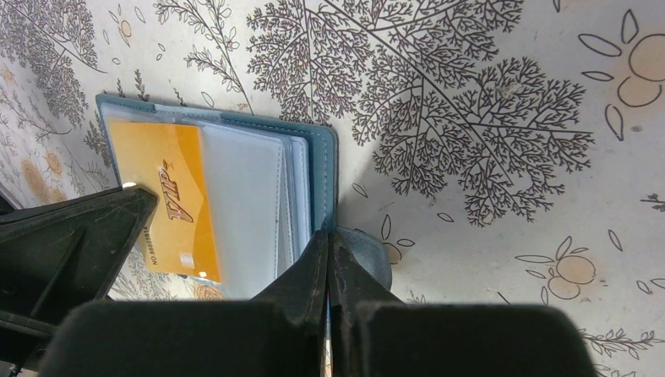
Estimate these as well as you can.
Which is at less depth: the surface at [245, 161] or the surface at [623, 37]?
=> The surface at [623, 37] is closer to the camera.
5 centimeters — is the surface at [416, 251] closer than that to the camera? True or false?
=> false
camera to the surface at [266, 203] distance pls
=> About 15.4 centimeters.
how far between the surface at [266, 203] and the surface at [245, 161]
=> Around 2.0 centimeters.
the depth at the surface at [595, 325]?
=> Close to 11.2 centimeters.
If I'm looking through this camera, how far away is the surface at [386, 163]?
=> That's 12.9 centimeters.
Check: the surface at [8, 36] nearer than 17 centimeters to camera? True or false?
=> false
